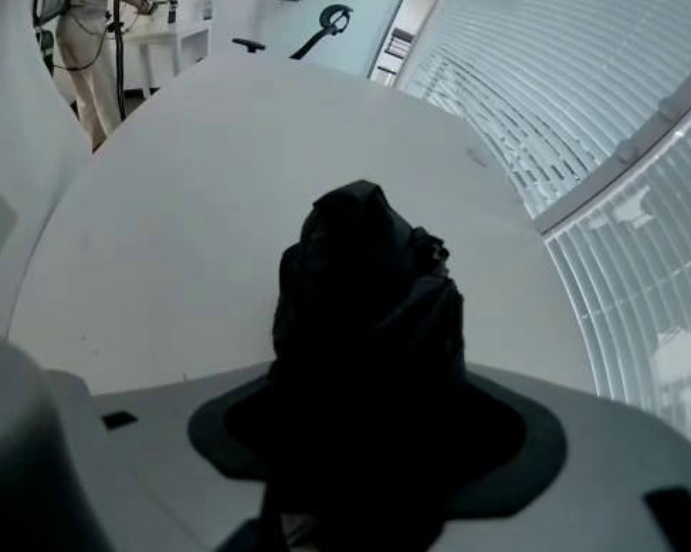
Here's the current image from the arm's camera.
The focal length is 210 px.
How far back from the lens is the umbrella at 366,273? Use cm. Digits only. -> 8.4
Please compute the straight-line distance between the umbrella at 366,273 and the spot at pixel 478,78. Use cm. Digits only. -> 73.2
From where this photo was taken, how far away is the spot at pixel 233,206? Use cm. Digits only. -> 15.5
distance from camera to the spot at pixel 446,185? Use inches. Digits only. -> 9.9
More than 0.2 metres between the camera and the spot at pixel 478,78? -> Yep.
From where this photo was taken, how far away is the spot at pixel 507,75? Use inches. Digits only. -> 11.9
